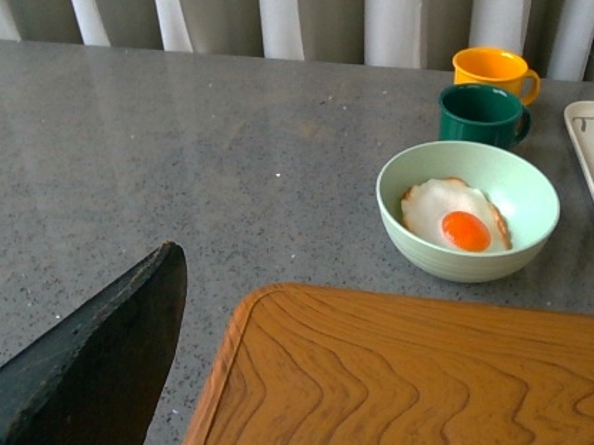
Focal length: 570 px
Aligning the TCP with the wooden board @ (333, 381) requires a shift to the left.
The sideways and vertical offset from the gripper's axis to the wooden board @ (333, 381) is 23 mm to the left and 213 mm down.
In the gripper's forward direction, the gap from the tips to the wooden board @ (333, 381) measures 138 mm.
